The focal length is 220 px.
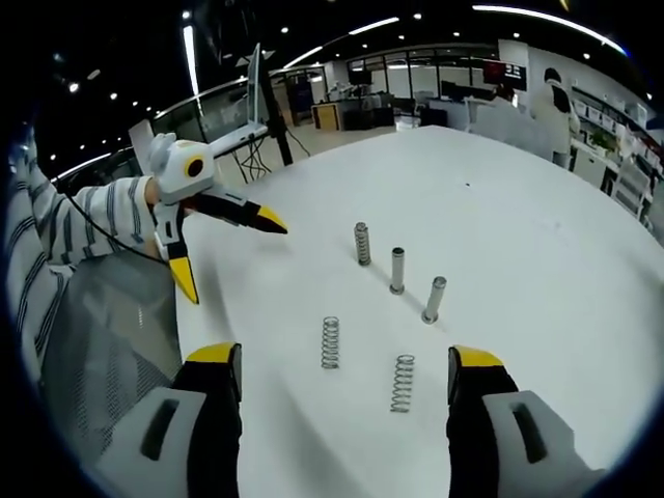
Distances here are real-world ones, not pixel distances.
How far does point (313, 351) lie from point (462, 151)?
2.306 feet

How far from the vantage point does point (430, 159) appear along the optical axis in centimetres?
54.0

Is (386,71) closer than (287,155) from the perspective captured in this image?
No

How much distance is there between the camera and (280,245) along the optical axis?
1.106ft

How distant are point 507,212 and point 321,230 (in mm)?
346

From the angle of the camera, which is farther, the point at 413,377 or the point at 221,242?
the point at 221,242

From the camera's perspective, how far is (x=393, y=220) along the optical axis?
343mm

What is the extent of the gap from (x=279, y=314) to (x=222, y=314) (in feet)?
0.28

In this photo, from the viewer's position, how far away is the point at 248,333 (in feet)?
0.73

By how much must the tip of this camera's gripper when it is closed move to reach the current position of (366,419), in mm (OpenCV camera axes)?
(17, 77, 17)

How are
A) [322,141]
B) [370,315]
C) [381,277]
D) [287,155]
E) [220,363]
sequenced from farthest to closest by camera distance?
[322,141] > [287,155] > [381,277] > [370,315] > [220,363]

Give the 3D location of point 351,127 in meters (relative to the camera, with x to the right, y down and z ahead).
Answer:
(0.227, -2.769, 4.289)

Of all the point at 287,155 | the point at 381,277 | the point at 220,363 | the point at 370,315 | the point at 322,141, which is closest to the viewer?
the point at 220,363

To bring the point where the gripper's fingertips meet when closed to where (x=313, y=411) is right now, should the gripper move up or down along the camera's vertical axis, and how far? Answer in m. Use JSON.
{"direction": "down", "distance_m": 0.076}

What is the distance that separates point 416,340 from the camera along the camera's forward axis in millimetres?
191

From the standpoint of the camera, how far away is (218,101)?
156.71 inches

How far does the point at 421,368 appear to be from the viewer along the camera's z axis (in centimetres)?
16.9

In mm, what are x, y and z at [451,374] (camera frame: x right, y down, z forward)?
(57, 63, 90)

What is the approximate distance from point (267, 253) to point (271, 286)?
0.237 feet

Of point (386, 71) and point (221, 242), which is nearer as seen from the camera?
point (221, 242)

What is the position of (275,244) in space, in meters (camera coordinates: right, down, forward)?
(-0.105, -0.013, 0.343)

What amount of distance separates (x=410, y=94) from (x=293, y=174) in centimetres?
536.0

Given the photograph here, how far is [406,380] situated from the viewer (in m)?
0.16

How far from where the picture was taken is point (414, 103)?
3.94 meters

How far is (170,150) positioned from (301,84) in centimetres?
605.8

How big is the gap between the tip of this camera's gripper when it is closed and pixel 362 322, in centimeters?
9.4

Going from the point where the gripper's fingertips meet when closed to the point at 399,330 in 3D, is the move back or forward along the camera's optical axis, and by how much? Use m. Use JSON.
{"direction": "forward", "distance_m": 0.078}
